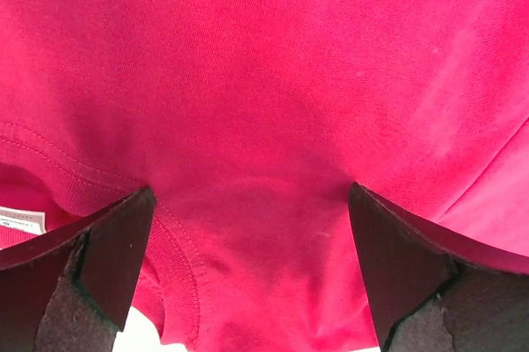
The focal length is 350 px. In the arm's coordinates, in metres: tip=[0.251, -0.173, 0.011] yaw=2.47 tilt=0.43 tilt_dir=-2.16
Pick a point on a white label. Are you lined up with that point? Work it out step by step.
White label: at (25, 220)
Where the gripper would land: (248, 194)
Offset right in the image ~ -0.088 m
Offset up in the image ~ -0.001 m
Image right, in the arm's axes = (cos(yaw), sin(yaw)) = (cos(2.47), sin(2.47)) = (-0.783, 0.622)
Image up, in the arm's axes = (-sin(yaw), cos(yaw)) = (-0.622, -0.783)
Move = offset right * image right + offset up * image up = -0.088 * (-0.783, 0.622) + (-0.001) * (-0.622, -0.783) = (0.070, -0.054) m
New position = tip + move = (0.251, -0.173) + (0.070, -0.054) = (0.321, -0.227) m
Distance to move = sqrt(0.070**2 + (-0.054)**2) = 0.088 m
Lined up (within 0.02 m)? 0.088 >= 0.02, so no
